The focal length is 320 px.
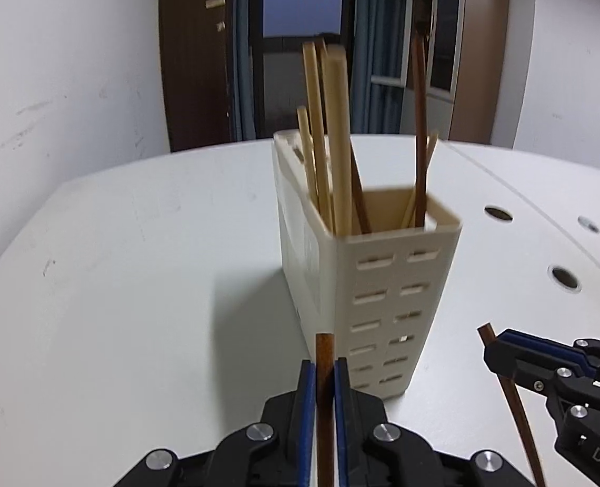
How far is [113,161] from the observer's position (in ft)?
4.110

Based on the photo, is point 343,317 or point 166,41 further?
point 166,41

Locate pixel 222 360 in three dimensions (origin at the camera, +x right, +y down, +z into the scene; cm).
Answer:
(-7.3, 10.5, 27.8)

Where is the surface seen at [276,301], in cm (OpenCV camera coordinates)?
(-2.5, 6.1, 34.3)

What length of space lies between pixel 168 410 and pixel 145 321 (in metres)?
0.119

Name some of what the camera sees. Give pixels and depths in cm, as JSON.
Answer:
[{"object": "white table", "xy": [96, 282], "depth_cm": 38.2}, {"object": "dark brown chopstick", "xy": [325, 467], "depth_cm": 9.9}, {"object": "cream slotted utensil holder", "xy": [375, 287], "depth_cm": 16.3}]

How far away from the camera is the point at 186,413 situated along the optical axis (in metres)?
0.231

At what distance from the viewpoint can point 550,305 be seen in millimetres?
317

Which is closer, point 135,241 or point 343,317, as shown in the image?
point 343,317

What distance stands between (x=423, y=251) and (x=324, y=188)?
0.064 metres

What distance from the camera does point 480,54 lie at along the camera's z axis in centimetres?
170.1

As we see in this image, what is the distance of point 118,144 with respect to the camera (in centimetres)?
129.0

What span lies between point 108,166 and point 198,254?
1.104 meters

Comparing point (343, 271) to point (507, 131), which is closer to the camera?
point (343, 271)

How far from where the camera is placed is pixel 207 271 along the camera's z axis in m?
0.390

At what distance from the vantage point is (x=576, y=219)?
52.8cm

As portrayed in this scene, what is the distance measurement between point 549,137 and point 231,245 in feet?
8.083

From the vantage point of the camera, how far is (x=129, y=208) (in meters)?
0.563
